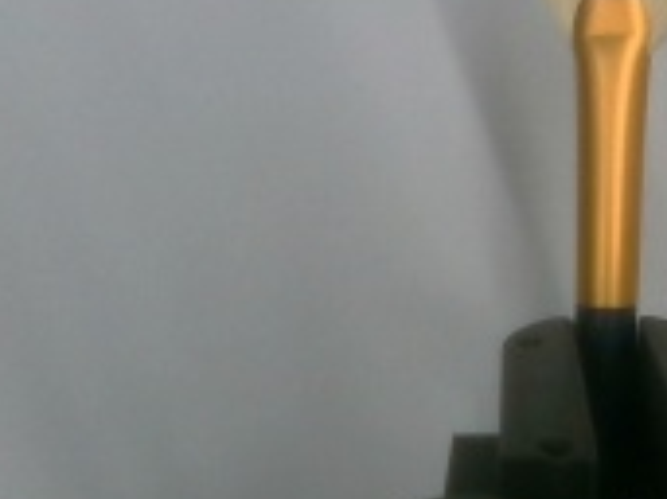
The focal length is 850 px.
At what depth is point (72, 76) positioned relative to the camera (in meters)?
0.16

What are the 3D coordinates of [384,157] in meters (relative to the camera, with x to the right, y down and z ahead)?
(0.009, -0.015, 0.144)

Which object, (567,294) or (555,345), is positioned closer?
(555,345)

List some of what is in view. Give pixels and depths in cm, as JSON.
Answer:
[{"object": "makeup brush", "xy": [610, 157], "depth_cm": 8.8}]

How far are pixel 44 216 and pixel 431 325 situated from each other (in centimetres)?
6.7

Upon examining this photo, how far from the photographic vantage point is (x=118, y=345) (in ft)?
0.50

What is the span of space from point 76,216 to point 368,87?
0.05 m

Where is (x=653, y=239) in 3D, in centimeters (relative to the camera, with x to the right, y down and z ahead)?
(5.2, -0.2, 13.3)

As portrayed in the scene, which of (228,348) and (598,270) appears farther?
(228,348)

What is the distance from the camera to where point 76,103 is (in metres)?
0.16

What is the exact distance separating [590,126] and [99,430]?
0.10 m

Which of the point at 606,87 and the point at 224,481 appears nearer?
the point at 606,87

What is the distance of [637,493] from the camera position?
0.09 metres

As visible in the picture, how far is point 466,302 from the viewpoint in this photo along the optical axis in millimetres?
140

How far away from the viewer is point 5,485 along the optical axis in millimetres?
156

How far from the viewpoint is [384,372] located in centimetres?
14.2

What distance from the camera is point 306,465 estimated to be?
0.14 metres

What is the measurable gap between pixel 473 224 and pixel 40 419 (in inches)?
3.15
